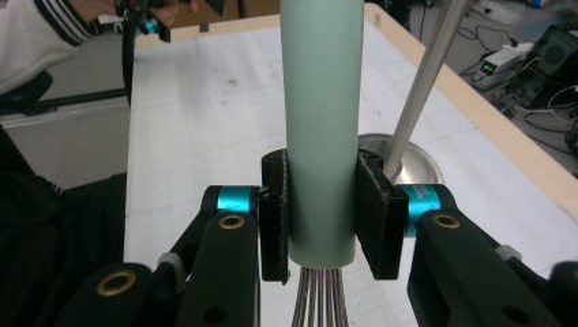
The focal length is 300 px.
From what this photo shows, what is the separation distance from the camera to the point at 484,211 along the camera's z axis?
0.36 meters

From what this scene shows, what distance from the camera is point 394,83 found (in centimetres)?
51.9

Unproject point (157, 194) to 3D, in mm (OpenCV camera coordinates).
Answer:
(-165, 39, 370)

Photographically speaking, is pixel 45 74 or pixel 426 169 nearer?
pixel 426 169

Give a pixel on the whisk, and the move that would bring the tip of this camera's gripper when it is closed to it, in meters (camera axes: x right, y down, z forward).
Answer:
(321, 123), offset (0.000, -0.017, -0.033)

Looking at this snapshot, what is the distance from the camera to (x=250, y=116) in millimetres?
463

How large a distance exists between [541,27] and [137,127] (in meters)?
2.64

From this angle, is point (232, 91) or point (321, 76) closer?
point (321, 76)

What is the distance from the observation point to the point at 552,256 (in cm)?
32.0

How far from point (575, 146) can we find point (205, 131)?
64.15 inches

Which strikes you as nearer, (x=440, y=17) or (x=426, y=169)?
(x=440, y=17)

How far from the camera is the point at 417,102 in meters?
0.29

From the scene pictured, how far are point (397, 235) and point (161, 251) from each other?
0.31m

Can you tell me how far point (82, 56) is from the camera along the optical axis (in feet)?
5.58

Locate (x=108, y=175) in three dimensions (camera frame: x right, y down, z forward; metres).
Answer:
(-0.729, 0.049, 1.190)

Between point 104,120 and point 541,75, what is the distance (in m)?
2.04

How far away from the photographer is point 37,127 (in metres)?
1.35

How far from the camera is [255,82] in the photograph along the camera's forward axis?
0.52m
